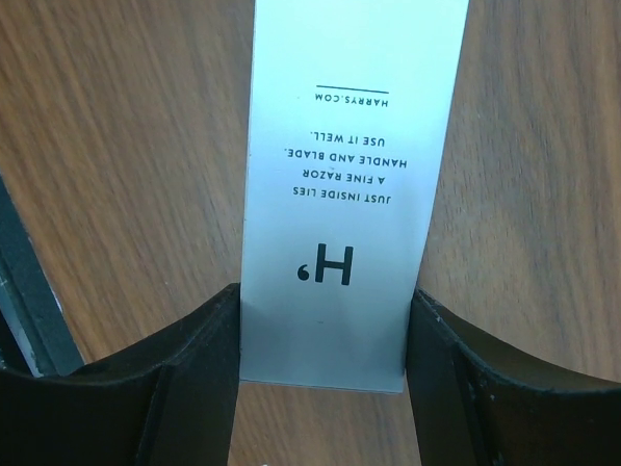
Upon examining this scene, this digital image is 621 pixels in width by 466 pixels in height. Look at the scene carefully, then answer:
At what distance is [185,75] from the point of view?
151mm

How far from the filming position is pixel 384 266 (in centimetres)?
12.1

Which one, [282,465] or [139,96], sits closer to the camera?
[139,96]

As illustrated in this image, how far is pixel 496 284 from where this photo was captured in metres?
0.16

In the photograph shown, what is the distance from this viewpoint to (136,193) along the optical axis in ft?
0.55

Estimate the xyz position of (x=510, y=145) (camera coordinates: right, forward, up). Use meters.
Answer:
(0.072, 0.145, 0.032)

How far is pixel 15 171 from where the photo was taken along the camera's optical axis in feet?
0.56

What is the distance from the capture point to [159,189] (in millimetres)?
165

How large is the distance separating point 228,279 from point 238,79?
7.9 centimetres

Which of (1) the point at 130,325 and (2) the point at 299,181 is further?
(1) the point at 130,325

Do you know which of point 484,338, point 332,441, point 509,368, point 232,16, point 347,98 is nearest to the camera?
point 509,368

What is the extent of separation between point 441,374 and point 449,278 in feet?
0.25

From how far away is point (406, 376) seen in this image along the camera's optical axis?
13.2 cm

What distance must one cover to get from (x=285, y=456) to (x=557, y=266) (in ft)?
0.50

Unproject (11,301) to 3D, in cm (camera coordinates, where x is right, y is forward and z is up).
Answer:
(-13.6, 19.0, -3.1)

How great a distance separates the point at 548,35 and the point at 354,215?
0.09 meters

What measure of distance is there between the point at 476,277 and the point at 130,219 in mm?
143

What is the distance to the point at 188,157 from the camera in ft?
0.53

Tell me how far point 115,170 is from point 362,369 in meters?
0.12

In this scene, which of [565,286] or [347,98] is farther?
[565,286]

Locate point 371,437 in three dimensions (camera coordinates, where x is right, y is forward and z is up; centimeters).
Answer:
(2.9, 18.9, -9.7)

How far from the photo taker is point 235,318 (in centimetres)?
12.4

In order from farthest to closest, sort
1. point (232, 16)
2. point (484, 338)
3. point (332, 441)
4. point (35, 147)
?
1. point (332, 441)
2. point (35, 147)
3. point (232, 16)
4. point (484, 338)
